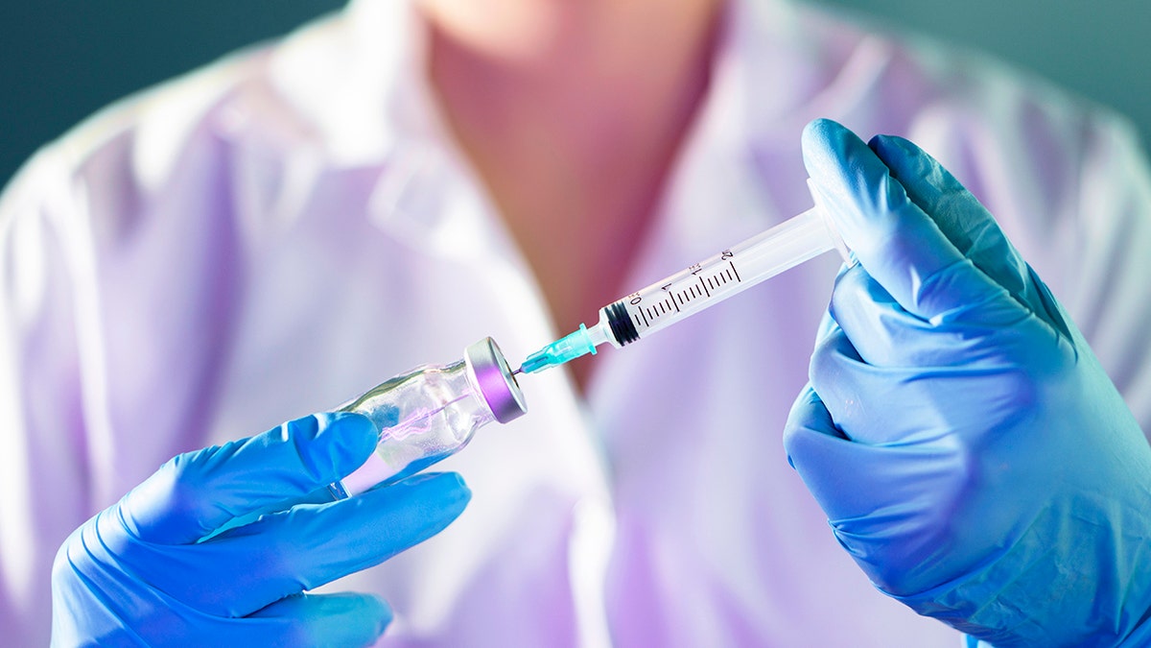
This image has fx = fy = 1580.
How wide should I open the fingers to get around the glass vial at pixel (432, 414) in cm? 2.1
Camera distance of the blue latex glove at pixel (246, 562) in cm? 36.1
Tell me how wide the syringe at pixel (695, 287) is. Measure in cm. 1.0
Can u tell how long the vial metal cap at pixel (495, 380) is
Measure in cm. 1.9
